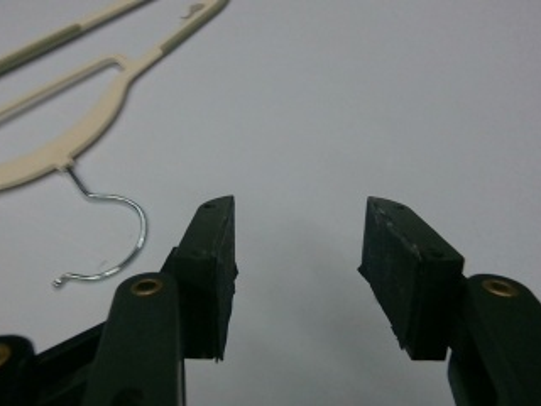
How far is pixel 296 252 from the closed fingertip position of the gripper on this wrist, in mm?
66

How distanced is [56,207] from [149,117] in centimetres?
7.9

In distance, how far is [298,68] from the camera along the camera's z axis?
258mm

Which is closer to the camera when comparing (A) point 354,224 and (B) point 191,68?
(A) point 354,224

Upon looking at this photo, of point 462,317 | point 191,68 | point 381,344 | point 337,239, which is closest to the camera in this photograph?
point 462,317

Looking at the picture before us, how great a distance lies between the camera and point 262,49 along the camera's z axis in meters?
0.273

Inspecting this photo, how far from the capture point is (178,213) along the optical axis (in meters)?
0.192

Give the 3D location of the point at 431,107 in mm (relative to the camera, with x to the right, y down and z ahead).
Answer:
(100, -60, 229)

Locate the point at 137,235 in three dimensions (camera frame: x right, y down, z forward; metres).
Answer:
(-0.067, 0.017, 0.186)

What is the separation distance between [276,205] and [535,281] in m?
0.122

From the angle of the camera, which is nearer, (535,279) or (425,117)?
(535,279)

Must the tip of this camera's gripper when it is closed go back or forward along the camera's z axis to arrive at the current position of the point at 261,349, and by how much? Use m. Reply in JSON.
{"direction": "forward", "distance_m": 0.039}

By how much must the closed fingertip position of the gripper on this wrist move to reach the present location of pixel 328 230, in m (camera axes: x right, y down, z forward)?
(0.021, 0.007, 0.069)

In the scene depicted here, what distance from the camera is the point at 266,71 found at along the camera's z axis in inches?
10.12

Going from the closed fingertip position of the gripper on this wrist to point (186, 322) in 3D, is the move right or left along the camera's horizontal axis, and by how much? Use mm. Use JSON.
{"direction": "left", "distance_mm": 25}

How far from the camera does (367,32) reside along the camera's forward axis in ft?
0.916

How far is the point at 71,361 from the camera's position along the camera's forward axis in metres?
0.065

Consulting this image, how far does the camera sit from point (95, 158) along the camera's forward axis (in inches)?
8.58

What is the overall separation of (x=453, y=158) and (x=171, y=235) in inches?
6.24

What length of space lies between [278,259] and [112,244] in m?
0.084

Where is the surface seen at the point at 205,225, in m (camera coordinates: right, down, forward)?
(-0.015, 0.005, 0.086)

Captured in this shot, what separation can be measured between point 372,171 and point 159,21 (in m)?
0.225

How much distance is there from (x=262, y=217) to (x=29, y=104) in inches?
7.51

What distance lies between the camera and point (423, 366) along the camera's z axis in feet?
0.475

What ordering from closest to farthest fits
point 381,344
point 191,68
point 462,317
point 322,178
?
point 462,317, point 381,344, point 322,178, point 191,68

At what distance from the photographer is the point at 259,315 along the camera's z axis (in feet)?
0.524

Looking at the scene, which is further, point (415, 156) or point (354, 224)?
point (415, 156)
